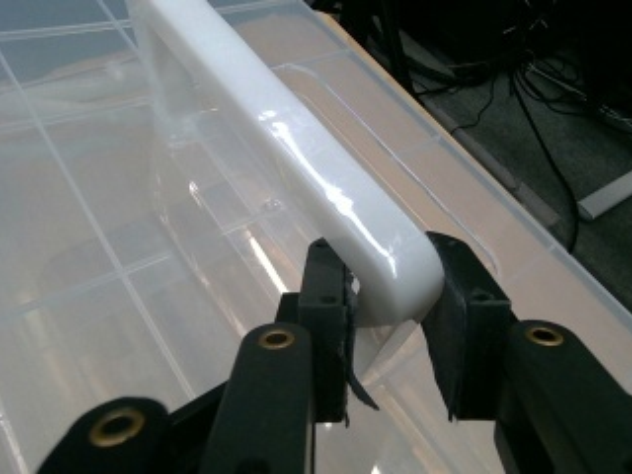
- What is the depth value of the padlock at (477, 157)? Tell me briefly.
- I can't answer that: there isn't a padlock in the photo.
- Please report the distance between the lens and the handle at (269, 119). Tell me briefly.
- In this image, the depth of the handle at (269, 119) is roughly 11.0 cm.
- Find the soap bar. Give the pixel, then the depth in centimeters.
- I'd need a view that shows the soap bar, and this one doesn't.
